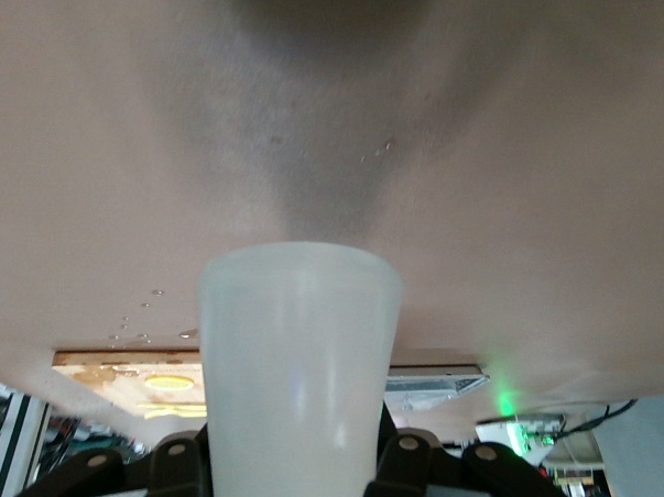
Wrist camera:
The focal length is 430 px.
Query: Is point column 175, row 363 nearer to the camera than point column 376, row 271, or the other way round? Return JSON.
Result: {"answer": "point column 376, row 271"}
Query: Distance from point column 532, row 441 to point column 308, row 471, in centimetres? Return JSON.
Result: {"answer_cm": 120.4}
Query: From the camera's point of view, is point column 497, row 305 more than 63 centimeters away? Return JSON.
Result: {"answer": false}
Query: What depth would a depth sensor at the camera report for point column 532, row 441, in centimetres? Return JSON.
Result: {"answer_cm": 108.8}
